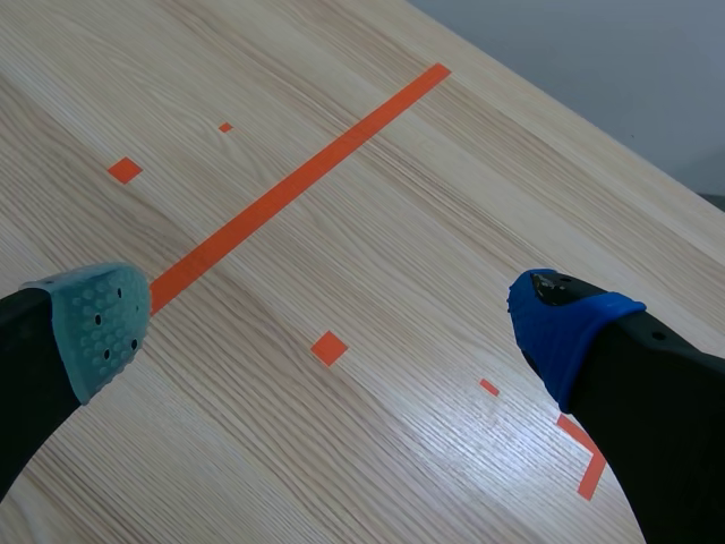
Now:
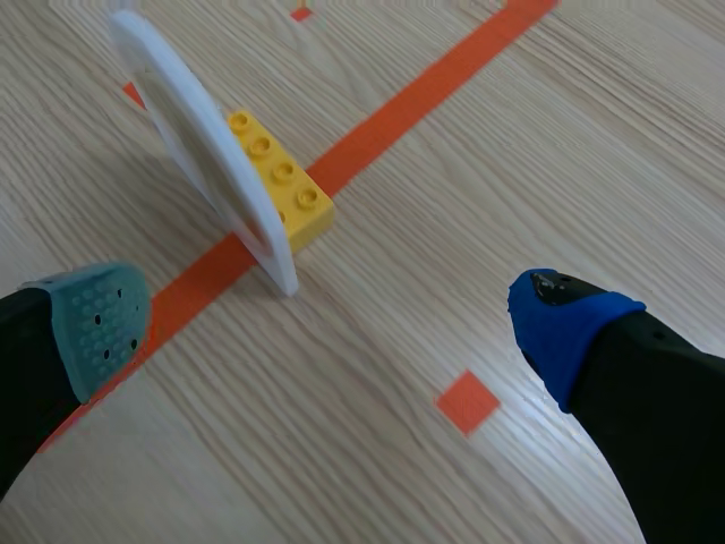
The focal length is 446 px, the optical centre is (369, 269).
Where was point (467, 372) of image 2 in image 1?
[328, 332]
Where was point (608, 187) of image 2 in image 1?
[409, 231]
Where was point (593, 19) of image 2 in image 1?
[402, 138]
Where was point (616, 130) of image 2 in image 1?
[414, 200]
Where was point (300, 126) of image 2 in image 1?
[227, 196]
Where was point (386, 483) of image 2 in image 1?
[283, 394]
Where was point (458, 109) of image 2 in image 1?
[323, 187]
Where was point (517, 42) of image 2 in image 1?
[358, 149]
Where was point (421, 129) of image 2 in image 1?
[301, 199]
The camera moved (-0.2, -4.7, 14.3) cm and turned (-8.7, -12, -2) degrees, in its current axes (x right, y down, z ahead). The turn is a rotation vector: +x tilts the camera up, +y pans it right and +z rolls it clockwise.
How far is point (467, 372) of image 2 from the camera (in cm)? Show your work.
In image 1: (328, 332)
Lens distortion: small
With the camera's turn undone = (328, 332) rotated by (8.7, 12, 2) degrees = (421, 264)
Disparity in y = 264 - 372 = -108 px
Pixels from centre = 264 - 269 = -5 px
Depth = (focal length * move down - pixels from centre * move ahead) / disparity = (446 * (-4.7) - (-5) * 14.3) / (-108) = (-2096.2 - (-71.5)) / (-108) = -2024.7 / (-108) = 18.7 cm
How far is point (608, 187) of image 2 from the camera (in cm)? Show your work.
In image 1: (409, 231)
Lens distortion: small
With the camera's turn undone = (409, 231) rotated by (8.7, 12, 2) degrees = (512, 161)
Disparity in x = 512 - 608 = -96 px
Pixels from centre = 512 - 369 = 143 px
Depth = (focal length * move right - pixels from centre * move ahead) / disparity = (446 * (-0.2) - 143 * 14.3) / (-96) = (-89.2 - 2044.9) / (-96) = -2134.1 / (-96) = 22.2 cm
